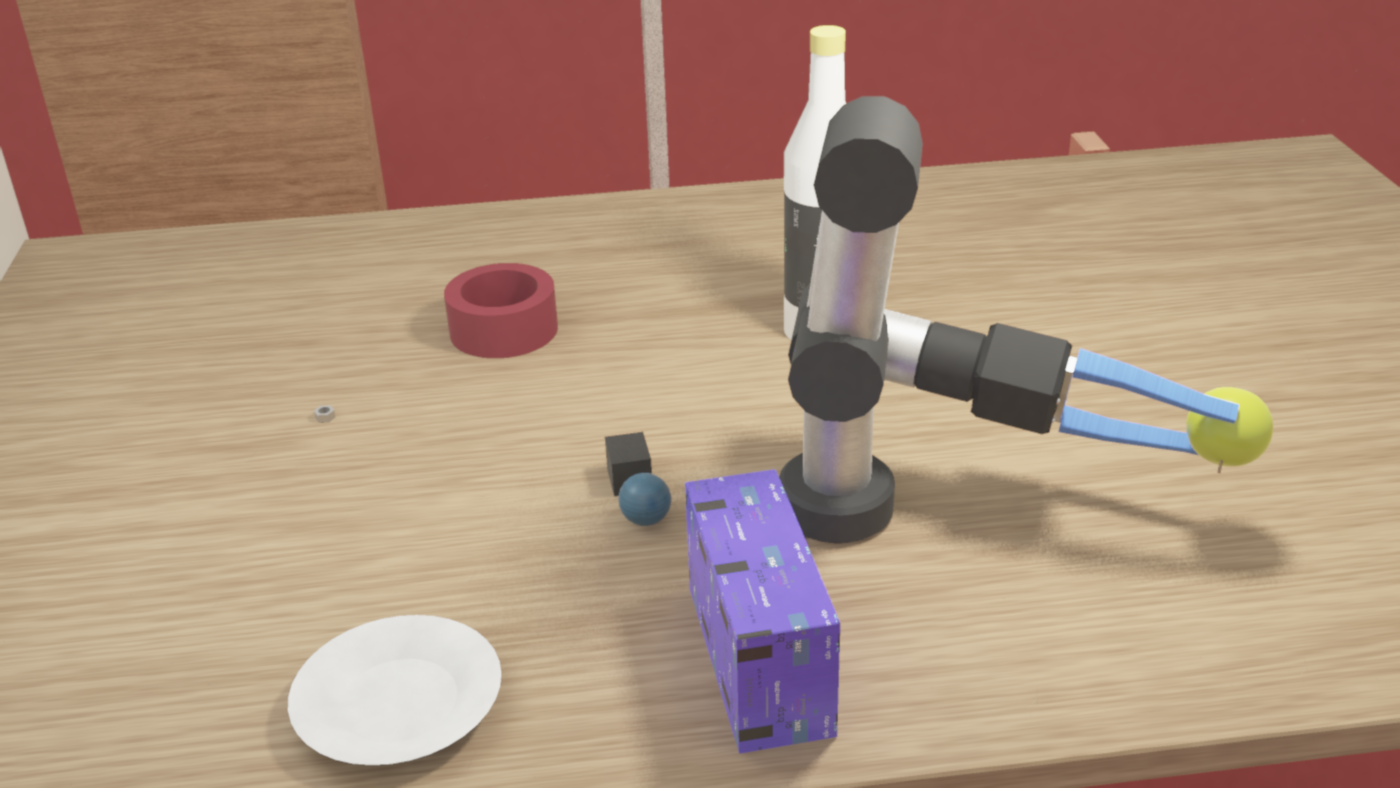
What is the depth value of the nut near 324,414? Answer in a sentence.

The distance between the lens and the nut near 324,414 is 132.2 centimetres.

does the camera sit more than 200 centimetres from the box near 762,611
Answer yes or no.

No.

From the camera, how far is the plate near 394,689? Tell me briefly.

The depth of the plate near 394,689 is 102.8 centimetres.

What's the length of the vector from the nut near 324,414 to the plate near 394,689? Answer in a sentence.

A string stretched from the nut near 324,414 to the plate near 394,689 would measure 37.2 centimetres.

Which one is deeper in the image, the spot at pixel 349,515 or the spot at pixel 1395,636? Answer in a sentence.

Between the spot at pixel 1395,636 and the spot at pixel 349,515, the object deeper in the scene is the spot at pixel 349,515.

